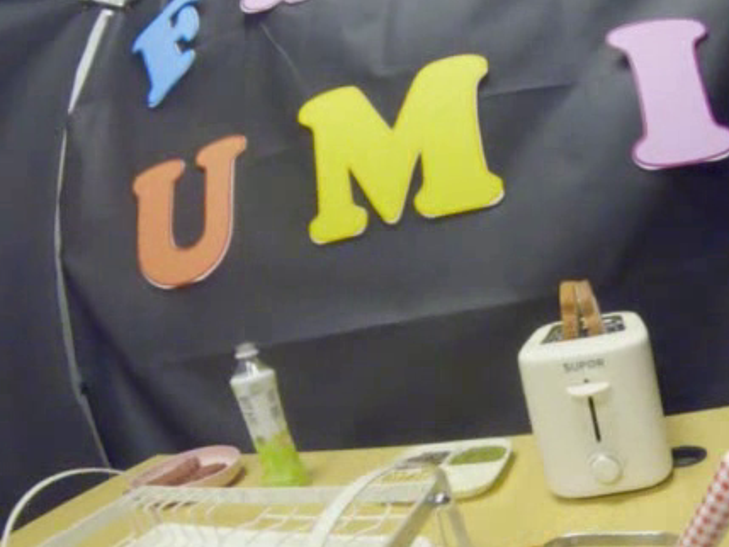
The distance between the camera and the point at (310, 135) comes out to 101.3 centimetres.
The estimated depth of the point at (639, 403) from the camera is 41.3 centimetres.
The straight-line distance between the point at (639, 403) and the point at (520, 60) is 71.6 centimetres.
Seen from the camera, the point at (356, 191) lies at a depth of 97.0 centimetres.
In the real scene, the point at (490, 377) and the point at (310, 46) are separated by 81.7 centimetres, point to point.
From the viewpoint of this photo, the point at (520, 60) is 86.6 centimetres away.
